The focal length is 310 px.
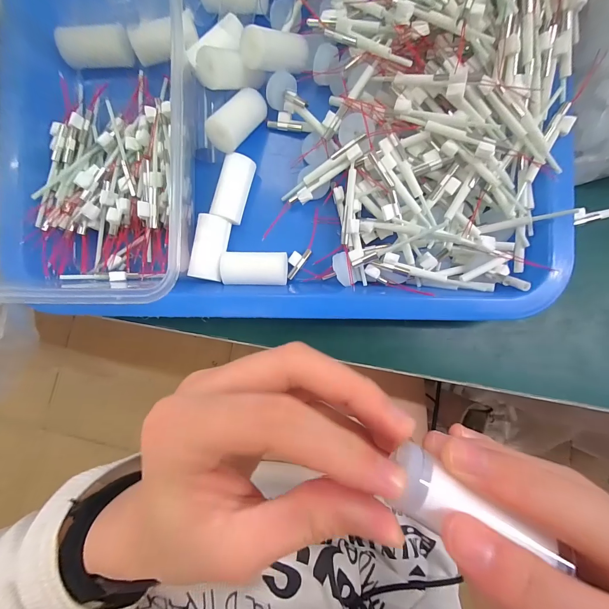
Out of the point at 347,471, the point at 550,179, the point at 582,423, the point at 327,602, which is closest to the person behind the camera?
the point at 347,471

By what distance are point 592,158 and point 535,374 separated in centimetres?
13.7

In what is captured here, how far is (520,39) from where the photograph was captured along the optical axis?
0.532 ft

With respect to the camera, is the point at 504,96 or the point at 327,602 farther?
the point at 327,602

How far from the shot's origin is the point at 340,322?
0.204 m

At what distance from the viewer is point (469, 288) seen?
0.185 m

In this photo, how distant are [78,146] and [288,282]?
157 millimetres

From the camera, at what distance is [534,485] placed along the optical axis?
8.7 centimetres

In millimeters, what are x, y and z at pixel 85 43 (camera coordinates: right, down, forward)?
(-137, -164, 195)

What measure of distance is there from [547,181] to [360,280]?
0.119m

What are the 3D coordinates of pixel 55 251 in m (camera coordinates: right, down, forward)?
(-0.150, -0.032, 0.188)

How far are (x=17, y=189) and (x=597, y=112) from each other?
13.38 inches

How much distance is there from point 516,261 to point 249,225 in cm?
16.8

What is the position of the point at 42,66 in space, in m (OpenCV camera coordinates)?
(-0.165, -0.149, 0.196)

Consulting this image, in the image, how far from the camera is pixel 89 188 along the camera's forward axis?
18.8 centimetres

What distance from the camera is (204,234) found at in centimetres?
19.7

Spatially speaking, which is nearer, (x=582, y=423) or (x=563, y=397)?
(x=563, y=397)

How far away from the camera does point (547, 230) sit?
0.582 ft

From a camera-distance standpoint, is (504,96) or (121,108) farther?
(121,108)

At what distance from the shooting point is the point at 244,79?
0.190 metres

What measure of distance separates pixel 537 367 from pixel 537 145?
0.132 metres

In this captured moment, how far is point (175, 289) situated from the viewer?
0.625 feet

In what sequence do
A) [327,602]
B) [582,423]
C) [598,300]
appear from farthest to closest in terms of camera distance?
[582,423] → [327,602] → [598,300]
